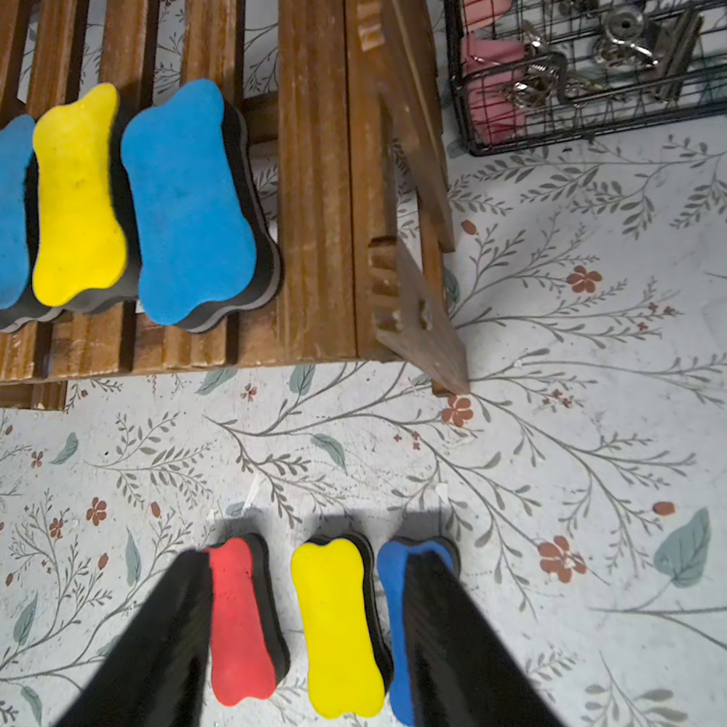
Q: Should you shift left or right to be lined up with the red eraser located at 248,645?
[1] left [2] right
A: 1
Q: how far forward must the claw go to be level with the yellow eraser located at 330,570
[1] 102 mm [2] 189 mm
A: 1
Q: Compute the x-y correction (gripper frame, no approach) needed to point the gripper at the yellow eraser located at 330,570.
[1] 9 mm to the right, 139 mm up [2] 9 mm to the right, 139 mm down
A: 2
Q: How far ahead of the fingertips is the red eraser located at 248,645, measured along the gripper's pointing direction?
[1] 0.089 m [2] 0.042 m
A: 1
